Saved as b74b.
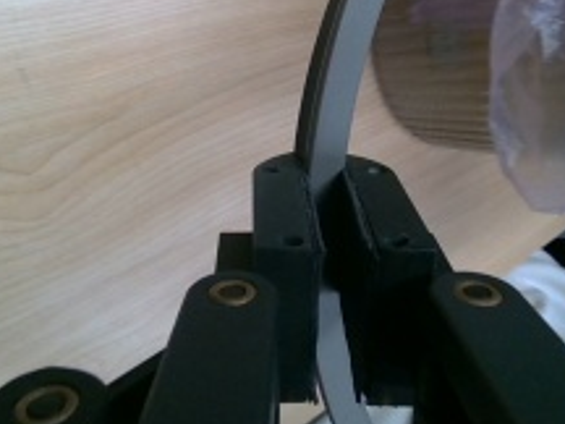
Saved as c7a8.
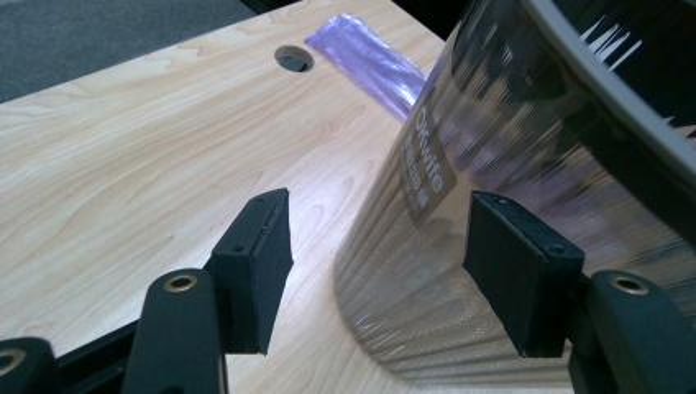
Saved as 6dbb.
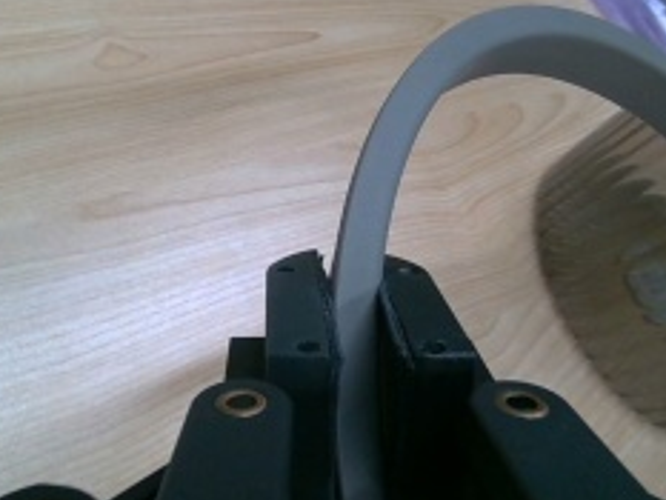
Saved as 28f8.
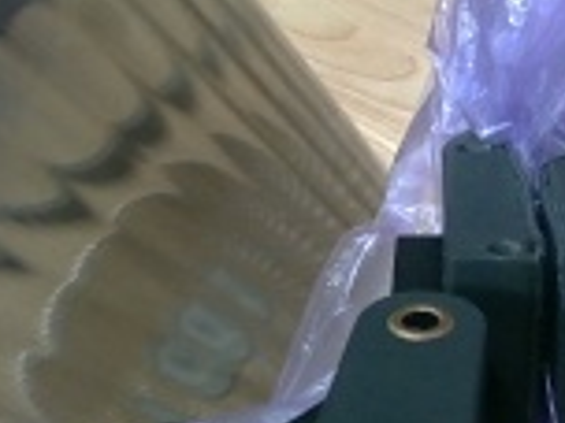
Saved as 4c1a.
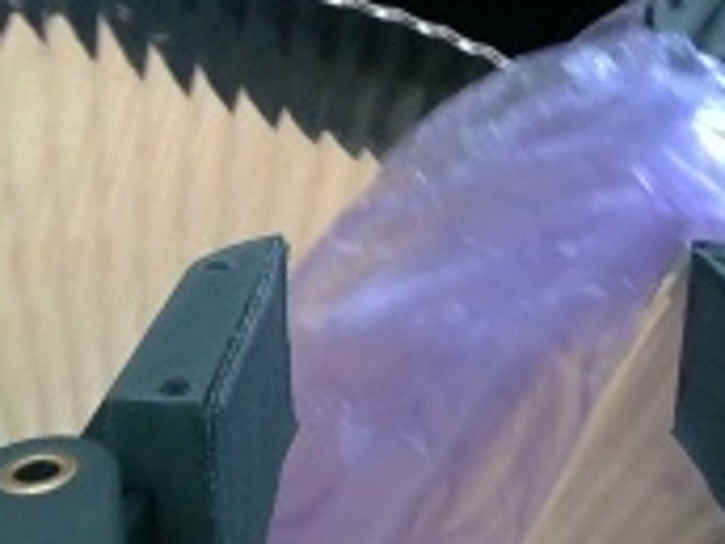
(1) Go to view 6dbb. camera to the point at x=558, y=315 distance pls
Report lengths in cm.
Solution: 29.4
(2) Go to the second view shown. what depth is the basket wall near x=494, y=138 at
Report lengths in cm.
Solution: 10.4
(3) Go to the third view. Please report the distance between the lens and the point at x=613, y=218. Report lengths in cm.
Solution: 28.3
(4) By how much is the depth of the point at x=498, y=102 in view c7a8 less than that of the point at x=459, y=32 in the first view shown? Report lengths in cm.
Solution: 25.9
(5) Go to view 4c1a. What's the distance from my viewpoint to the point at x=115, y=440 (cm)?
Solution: 7.2
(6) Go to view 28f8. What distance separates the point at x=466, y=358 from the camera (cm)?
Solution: 6.5
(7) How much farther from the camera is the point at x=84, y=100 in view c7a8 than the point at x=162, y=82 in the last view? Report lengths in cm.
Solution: 7.7
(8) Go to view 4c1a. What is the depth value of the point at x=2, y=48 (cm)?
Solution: 22.4
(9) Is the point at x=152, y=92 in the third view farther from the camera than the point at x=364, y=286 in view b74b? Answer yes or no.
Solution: Yes
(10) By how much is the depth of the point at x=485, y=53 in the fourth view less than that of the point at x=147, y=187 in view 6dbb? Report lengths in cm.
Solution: 9.4
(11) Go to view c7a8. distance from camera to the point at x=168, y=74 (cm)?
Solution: 37.1
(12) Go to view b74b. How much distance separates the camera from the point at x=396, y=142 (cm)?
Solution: 44.9
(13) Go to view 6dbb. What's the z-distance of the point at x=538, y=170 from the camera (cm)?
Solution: 34.3
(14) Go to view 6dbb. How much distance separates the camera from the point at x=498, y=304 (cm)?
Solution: 27.7
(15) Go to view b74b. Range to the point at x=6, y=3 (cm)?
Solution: 28.1
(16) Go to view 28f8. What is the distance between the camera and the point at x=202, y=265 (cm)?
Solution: 18.8
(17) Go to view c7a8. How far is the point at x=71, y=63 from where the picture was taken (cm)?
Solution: 111.4
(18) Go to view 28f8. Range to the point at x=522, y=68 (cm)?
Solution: 11.1
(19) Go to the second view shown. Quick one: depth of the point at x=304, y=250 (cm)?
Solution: 31.4
